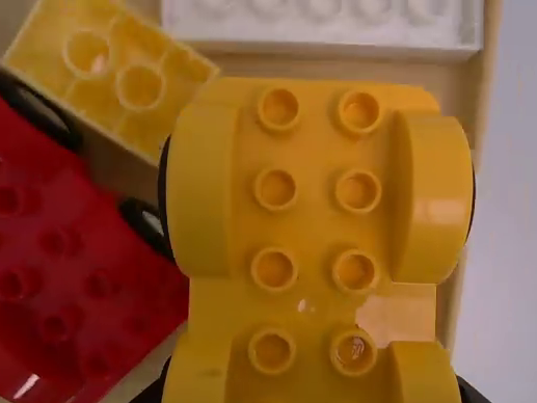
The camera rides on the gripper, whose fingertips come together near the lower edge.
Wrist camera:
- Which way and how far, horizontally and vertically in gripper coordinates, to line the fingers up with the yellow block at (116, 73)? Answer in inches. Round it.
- left 2 inches, up 3 inches
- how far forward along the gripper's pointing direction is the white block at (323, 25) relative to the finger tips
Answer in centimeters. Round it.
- approximately 7 centimeters
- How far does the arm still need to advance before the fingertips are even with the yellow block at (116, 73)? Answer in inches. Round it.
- approximately 2 inches
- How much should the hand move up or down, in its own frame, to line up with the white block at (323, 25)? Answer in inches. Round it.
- up 3 inches
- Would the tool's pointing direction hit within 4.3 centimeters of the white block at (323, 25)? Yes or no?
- no
